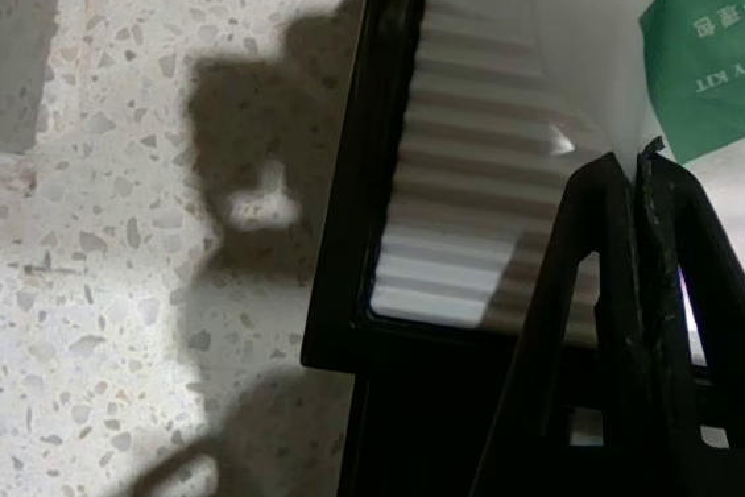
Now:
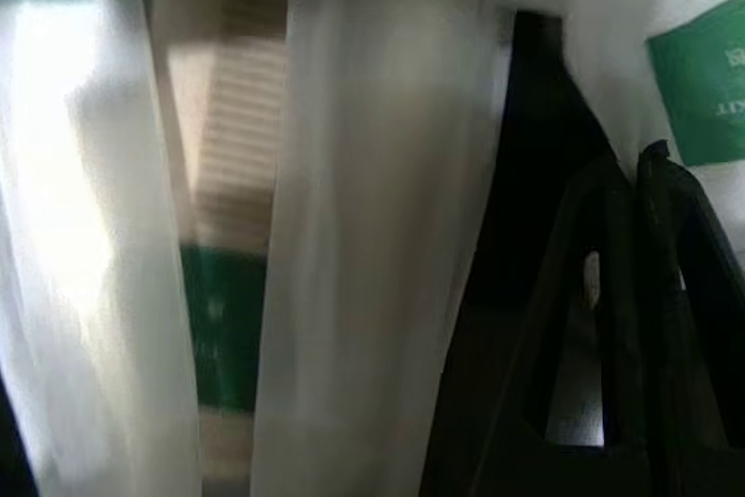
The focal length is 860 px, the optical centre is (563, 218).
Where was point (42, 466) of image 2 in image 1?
out of view
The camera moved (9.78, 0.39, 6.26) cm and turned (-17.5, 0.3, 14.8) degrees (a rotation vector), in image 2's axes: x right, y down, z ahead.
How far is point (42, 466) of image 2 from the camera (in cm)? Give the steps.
Match in image 1: out of view, so can't triangulate
Depth ≈ 12.7 cm
